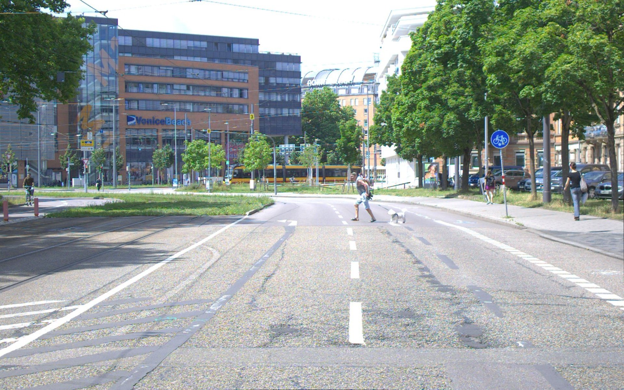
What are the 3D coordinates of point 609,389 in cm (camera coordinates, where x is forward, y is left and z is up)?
(838, -225, -148)

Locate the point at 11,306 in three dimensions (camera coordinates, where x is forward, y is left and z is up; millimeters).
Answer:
(13344, 3576, -1381)

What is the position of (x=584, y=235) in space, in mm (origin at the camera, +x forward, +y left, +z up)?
(28905, -7128, -1149)

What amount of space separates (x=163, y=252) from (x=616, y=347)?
533 inches

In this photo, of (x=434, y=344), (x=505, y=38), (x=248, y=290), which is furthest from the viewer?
(x=505, y=38)

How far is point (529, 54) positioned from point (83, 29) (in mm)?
27659

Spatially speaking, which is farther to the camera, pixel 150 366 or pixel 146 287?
pixel 146 287

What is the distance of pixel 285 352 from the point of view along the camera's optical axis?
9.96 metres

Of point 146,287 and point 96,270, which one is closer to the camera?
point 146,287

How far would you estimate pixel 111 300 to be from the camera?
45.9 feet

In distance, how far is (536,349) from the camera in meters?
10.2

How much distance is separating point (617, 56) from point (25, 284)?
2360 cm

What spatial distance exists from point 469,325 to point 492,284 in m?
4.38

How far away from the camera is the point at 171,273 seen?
17655 millimetres

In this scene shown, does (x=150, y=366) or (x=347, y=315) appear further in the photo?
(x=347, y=315)

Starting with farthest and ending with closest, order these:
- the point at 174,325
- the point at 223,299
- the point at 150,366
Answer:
the point at 223,299, the point at 174,325, the point at 150,366

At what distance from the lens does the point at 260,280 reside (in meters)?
16.4

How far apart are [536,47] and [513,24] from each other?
6.48 m

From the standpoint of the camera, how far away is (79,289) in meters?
15.4

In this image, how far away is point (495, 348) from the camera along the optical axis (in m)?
10.3

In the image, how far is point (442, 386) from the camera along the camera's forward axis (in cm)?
842

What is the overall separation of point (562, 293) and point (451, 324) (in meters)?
3.70

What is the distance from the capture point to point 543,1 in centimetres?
4204
